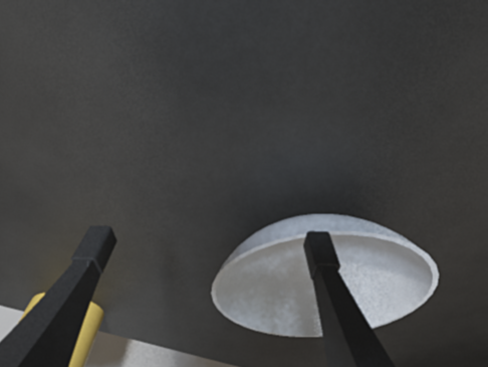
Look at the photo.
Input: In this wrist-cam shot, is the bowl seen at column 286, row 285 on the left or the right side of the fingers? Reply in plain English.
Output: I'd say right.
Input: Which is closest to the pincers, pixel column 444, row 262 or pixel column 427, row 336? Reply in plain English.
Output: Pixel column 444, row 262 — that one's closer.
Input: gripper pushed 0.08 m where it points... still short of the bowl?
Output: nope
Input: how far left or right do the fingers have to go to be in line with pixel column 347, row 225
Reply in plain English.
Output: That's 0.071 m right.
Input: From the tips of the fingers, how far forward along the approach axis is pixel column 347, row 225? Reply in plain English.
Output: Something like 0.026 m.
